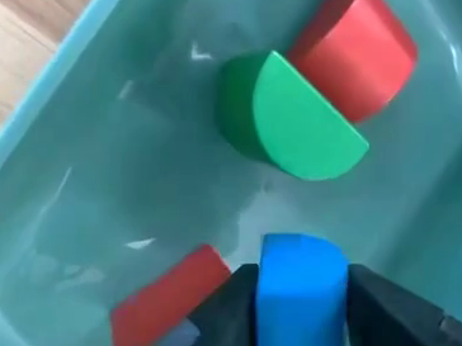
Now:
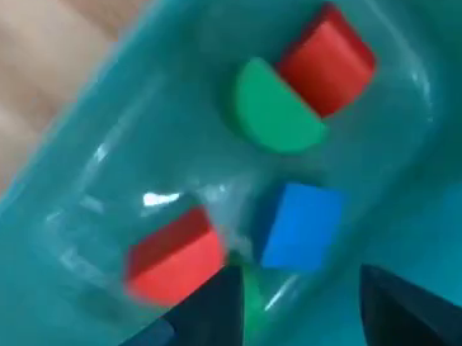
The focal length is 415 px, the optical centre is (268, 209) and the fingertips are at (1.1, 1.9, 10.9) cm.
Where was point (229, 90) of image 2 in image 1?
[226, 97]
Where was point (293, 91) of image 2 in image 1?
[317, 95]
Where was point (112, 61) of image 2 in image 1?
[57, 76]
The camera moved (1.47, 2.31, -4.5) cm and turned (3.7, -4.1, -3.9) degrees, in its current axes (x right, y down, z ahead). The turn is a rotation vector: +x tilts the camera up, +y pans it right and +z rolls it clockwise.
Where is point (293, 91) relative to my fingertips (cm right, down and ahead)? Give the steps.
Match in image 1: (317, 95)
Lens distortion: small
Corrected for the turn = (317, 95) rotated by (-3.7, 4.1, 3.9) degrees = (353, 127)
Parallax in x = 353 - 293 = 60 px
Pixels from centre = 353 - 268 = 85 px
Depth = (focal length × move right - pixels from centre × move ahead) / parallax = (415 × 1.47 - 85 × (-4.5)) / 60 = (610.05 - (-382.5)) / 60 = 992.55 / 60 = 16.5 cm
Right of the camera = (x - centre x) × depth / focal length = (293 - 268) × 16.5 / 415 = 1.0 cm
Down from the camera = (y - centre y) × depth / focal length = (91 - 209) × 16.5 / 415 = -4.7 cm
Offset = (right, down, depth) - fingertips = (1.0, -4.7, 16.5) - (1.1, 1.9, 10.9) = (-0.1, -6.6, 5.6) cm
Between the fingers? no
